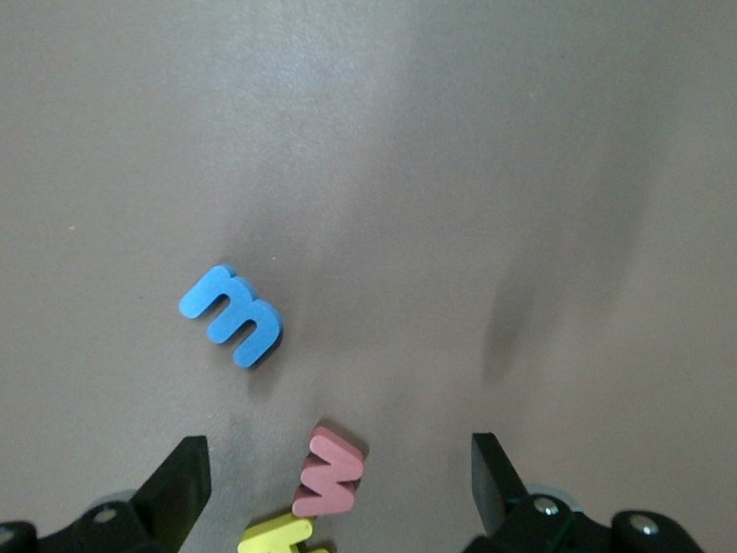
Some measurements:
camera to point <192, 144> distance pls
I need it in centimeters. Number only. 16.7
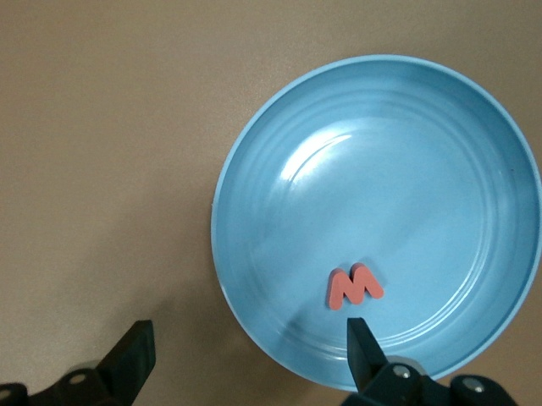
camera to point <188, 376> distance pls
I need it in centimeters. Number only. 21.4
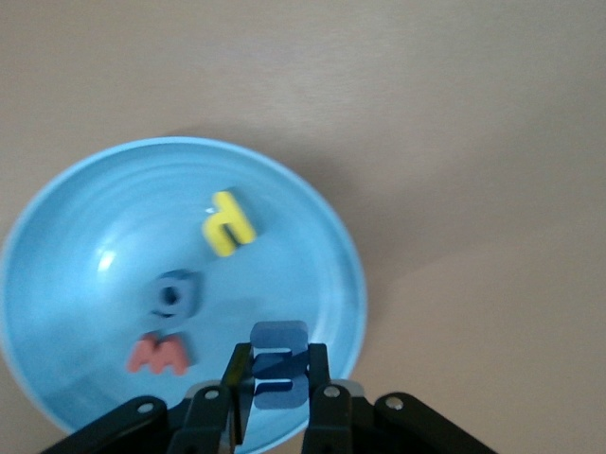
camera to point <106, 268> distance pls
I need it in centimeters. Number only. 21.3
